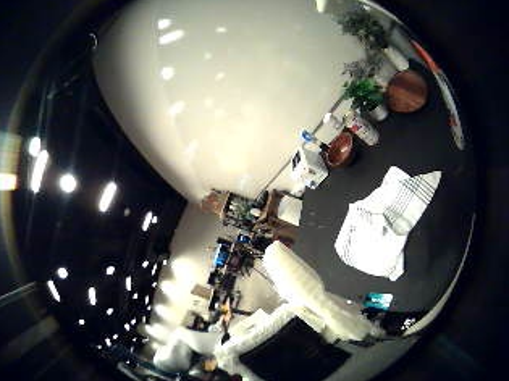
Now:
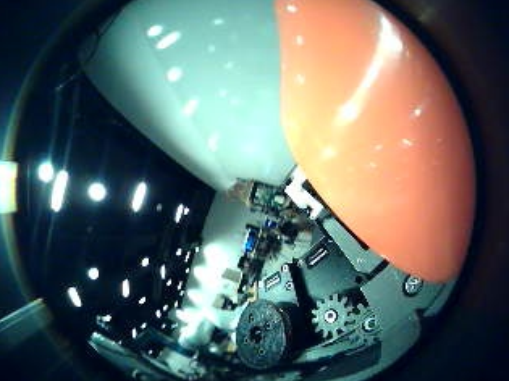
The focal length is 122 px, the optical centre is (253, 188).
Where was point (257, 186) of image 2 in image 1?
[232, 198]
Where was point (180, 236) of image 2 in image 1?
[146, 247]
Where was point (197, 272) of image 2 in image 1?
[165, 286]
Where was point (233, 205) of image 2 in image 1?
[205, 218]
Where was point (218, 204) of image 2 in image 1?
[189, 216]
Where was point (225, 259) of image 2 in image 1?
[194, 274]
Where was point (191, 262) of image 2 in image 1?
[158, 275]
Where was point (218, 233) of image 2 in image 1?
[187, 247]
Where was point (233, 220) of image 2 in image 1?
[204, 234]
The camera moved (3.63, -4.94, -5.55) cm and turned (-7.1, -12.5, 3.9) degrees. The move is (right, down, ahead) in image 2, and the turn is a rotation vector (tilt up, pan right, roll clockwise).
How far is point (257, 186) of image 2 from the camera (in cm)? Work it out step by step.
Match in image 1: (232, 198)
Lens distortion: small
Corrected for the turn = (232, 198) rotated by (7.1, 12.5, -3.9) degrees = (259, 183)
Parallax in y = 183 - 186 = -3 px, too small to triangulate
Depth ≈ 273.2 cm
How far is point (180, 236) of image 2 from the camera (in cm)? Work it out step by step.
Match in image 1: (146, 247)
Lens distortion: too large to triangulate
Depth ≈ 450.2 cm
